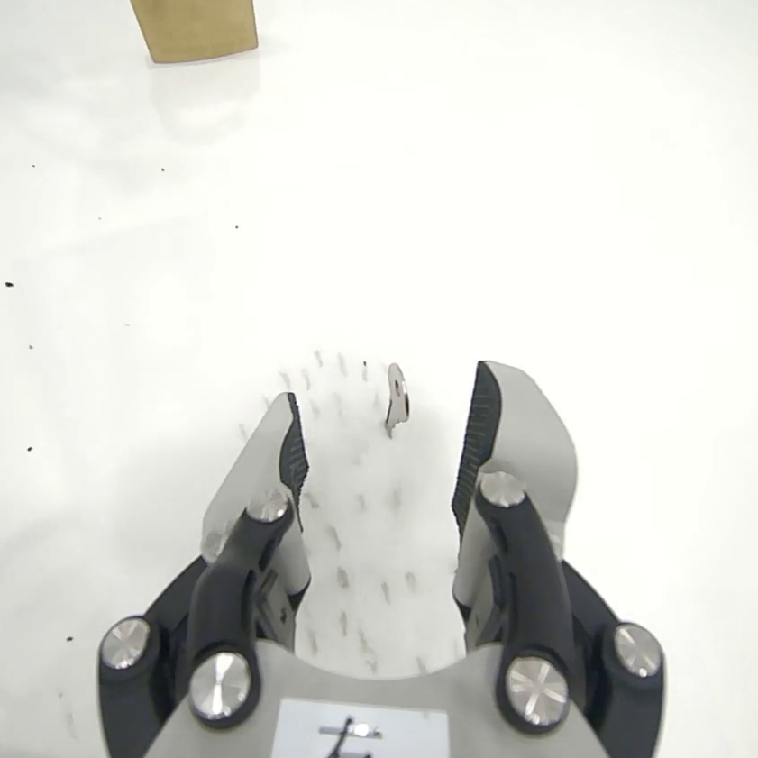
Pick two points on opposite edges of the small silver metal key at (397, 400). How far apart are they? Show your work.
Physical span ≈ 2.2 cm
Edge pixels: (396, 426), (400, 367)
Apparent span = √((400 - 396)² + (426 - 367)²) = 59 px
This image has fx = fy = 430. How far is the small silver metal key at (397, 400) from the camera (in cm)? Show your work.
Depth = focal length × physical span / apparent span = 430 × 2.2 / 59 = 16.0 cm
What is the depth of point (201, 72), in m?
0.173
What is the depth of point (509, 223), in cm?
18.0
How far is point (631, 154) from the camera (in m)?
0.195
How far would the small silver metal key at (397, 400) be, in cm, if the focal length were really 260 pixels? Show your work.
Depth = focal length × physical span / apparent span = 260 × 2.2 / 59 = 9.7 cm
